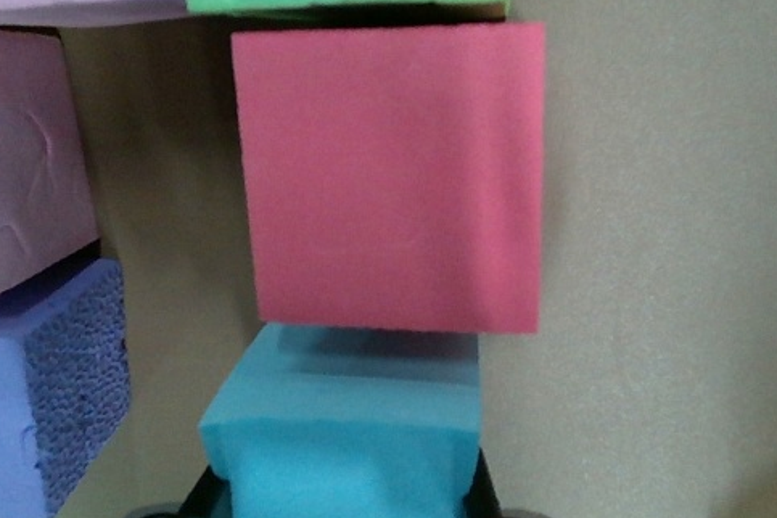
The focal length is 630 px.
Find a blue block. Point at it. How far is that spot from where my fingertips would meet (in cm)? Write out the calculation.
Where the fingertips would meet: at (352, 496), depth ≈ 16.4 cm
Blue block: at (341, 431), depth ≈ 13.4 cm
Ahead = object depth − fingertip depth = 13.4 − 16.4 = -3.0 cm
Right of the fingertips ≈ 0.0 cm
Down from the fingertips ≈ -2.5 cm
Total distance = √(ahead² + right² + down²) = √((-3.0)² + 0.0² + (-2.5)²) = 3.9 cm
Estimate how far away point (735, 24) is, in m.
0.152
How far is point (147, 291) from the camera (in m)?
0.205
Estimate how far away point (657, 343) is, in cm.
18.2
